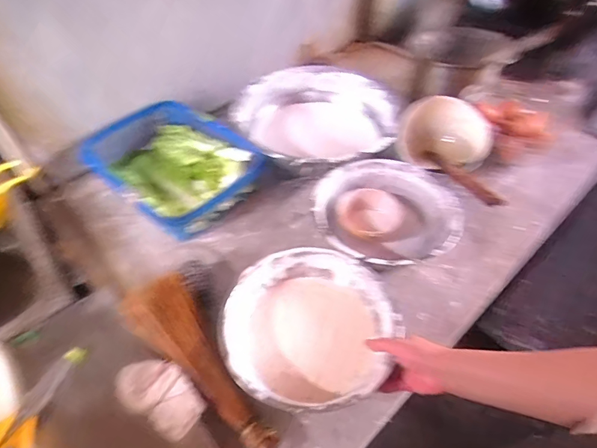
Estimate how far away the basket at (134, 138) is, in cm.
85.6
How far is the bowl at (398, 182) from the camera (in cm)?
75.2
